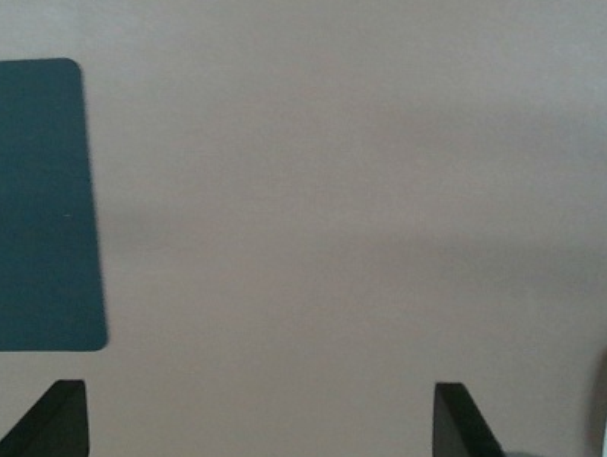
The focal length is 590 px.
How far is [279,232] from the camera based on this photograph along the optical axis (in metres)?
0.412

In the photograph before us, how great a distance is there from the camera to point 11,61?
384 millimetres

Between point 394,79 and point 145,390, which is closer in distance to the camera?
point 394,79

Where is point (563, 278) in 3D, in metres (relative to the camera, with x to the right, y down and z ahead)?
(0.182, 0.034, 0.416)

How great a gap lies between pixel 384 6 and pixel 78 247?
266 mm

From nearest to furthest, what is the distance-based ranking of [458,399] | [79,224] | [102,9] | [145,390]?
1. [458,399]
2. [102,9]
3. [79,224]
4. [145,390]

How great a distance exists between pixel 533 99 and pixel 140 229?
0.281 metres

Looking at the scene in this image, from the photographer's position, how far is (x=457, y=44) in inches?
14.89

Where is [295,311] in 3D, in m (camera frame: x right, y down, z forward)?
(-0.006, 0.059, 0.426)

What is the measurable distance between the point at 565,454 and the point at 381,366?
15.5cm

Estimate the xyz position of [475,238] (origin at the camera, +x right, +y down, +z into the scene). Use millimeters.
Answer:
(119, 6, 410)

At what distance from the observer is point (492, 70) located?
38.2 cm

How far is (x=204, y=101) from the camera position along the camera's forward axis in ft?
1.280

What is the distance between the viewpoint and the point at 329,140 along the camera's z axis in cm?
39.5

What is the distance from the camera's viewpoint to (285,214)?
408 millimetres

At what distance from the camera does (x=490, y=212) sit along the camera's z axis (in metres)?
0.405

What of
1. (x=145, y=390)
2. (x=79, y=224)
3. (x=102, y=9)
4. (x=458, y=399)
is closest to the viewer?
(x=458, y=399)

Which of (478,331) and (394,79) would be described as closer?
(394,79)

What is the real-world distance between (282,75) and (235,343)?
0.635 ft

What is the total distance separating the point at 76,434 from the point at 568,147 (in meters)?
0.354

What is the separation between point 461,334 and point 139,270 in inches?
9.23

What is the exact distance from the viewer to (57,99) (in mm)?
390
